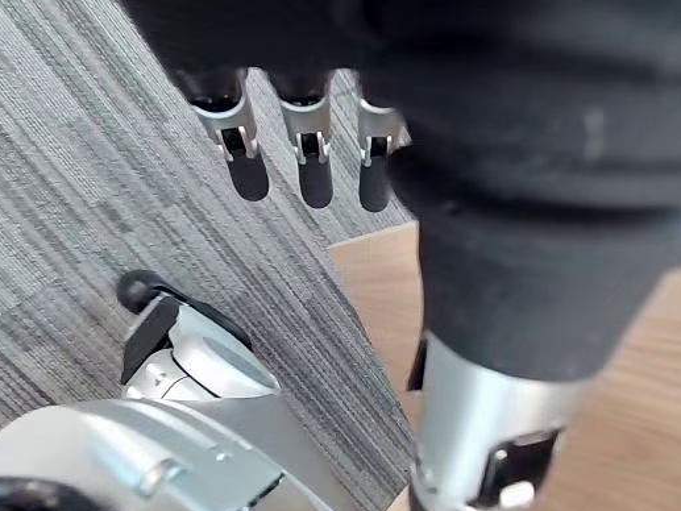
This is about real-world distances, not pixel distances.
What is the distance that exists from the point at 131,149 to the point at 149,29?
0.54 metres

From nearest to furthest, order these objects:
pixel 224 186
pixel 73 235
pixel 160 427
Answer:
1. pixel 160 427
2. pixel 73 235
3. pixel 224 186

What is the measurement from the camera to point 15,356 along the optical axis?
46.7 centimetres

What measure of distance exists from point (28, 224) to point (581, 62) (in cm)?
59.1

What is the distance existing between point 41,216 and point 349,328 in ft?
1.41

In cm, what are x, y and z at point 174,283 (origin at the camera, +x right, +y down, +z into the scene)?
(-22.0, 3.8, 54.3)

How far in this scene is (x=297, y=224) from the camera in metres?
0.62

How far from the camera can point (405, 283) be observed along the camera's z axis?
440mm

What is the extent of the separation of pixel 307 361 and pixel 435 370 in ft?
1.85

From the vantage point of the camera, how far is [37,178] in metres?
0.49

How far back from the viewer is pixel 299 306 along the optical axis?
2.009 ft

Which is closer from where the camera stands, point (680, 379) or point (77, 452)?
point (77, 452)

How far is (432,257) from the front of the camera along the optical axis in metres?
0.06

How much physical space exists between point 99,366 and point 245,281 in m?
0.20

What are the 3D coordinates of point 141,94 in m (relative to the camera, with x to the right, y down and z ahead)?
(-0.258, -0.210, 0.549)

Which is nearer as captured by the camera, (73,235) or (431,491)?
(431,491)

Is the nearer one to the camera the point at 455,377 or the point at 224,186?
the point at 455,377

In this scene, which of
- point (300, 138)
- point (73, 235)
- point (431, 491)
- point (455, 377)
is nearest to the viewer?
point (455, 377)

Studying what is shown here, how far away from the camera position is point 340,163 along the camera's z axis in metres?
0.67

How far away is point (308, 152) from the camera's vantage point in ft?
0.56

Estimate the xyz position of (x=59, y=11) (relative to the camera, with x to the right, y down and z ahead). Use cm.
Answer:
(-34.2, -29.8, 52.0)

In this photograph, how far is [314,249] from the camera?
0.63m

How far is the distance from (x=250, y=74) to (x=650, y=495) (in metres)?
0.67
